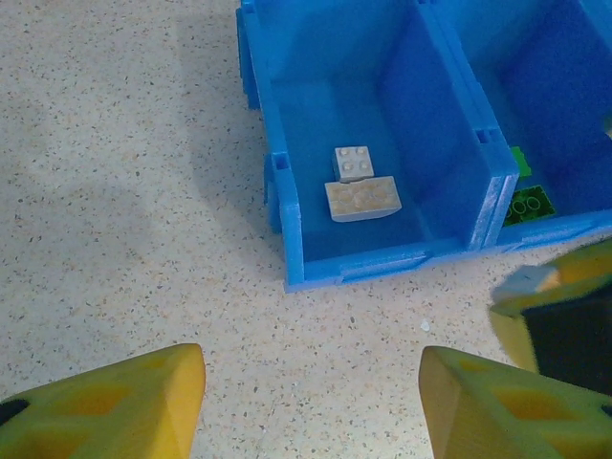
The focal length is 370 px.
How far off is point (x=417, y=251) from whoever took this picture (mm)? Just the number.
283

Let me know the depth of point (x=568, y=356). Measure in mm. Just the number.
150

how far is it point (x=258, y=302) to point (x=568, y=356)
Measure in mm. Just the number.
218

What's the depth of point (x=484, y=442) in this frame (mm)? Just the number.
61

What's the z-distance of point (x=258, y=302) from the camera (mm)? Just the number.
311

